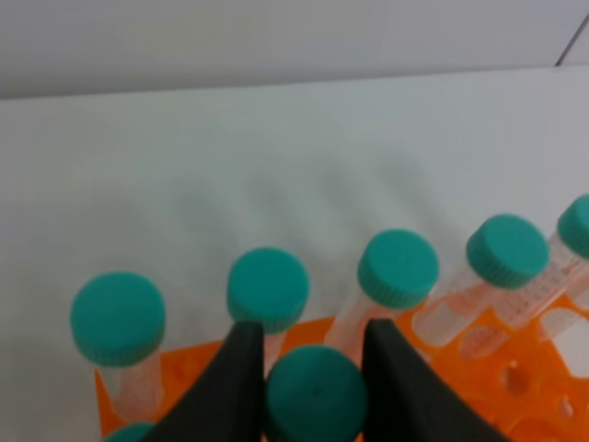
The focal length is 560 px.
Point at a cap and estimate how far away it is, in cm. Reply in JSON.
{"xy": [117, 315], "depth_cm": 12.4}
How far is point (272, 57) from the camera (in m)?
0.327
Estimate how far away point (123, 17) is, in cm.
28.0
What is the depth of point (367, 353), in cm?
11.2
